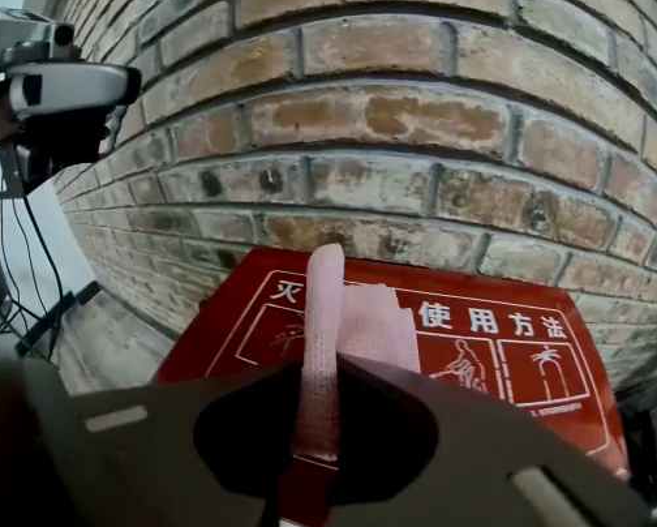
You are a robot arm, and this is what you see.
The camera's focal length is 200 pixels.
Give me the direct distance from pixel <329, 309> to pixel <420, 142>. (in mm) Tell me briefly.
Straight-line distance, pixel <329, 309> to pixel <420, 142>: 149 millimeters.
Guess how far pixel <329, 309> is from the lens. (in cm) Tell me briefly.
Pixel <329, 309> is at a depth of 9.9 centimeters.
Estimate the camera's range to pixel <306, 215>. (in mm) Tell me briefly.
Along the camera's viewing axis, pixel <306, 215> is 206 millimeters out.
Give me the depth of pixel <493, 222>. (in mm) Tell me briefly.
Pixel <493, 222> is at a depth of 154 millimeters.
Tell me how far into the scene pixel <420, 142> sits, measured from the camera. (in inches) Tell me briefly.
Pixel <420, 142> lies at roughly 5.4 inches from the camera.
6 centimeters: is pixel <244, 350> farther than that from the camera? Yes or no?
Yes.
